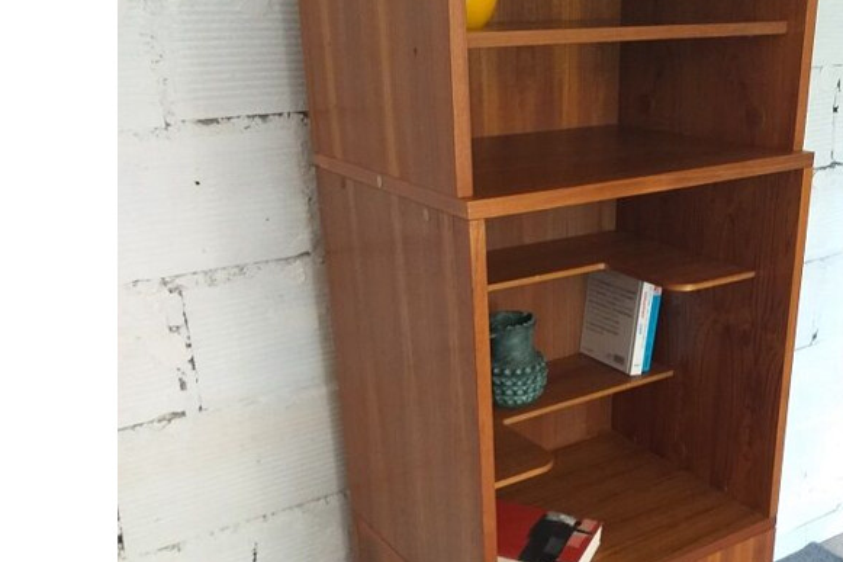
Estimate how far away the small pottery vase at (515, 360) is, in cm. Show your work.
Edge pixels: (516, 310), (520, 409)
True size ≈ 16.9 cm
Size in the image = √((520 - 516)² + (409 - 310)²) = 99 px
Focal length ≈ 930 px
Distance = focal length × true size / size in the image = 930 × 16.9 / 99 = 158.8 cm
